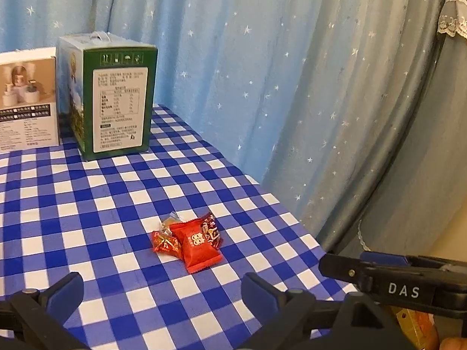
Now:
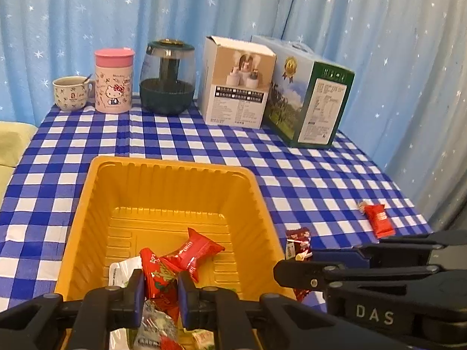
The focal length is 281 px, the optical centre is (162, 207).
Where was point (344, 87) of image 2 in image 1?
[143, 69]
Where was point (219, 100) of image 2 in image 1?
[1, 125]
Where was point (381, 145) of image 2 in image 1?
[260, 127]
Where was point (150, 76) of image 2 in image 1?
out of view
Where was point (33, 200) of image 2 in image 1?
out of view
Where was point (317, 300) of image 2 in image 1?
out of view
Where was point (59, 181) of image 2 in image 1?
out of view
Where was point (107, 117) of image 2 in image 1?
out of view
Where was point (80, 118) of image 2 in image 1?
out of view
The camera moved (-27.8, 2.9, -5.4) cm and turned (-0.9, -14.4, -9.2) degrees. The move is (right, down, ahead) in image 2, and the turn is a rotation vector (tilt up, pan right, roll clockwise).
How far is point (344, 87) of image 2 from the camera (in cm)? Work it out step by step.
Same point in image 1: (143, 69)
Lens distortion: too large to triangulate
Depth: about 47.1 cm
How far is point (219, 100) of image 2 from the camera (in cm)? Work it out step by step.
Same point in image 1: (1, 125)
Lens distortion: too large to triangulate
Depth: about 57.1 cm
